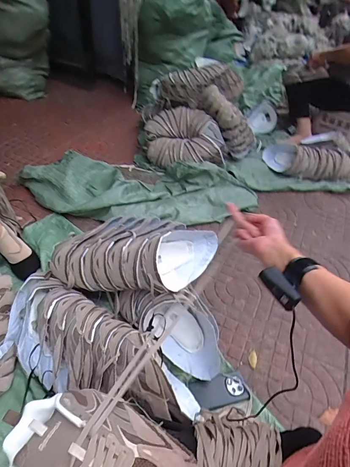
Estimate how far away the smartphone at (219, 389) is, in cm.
80.9
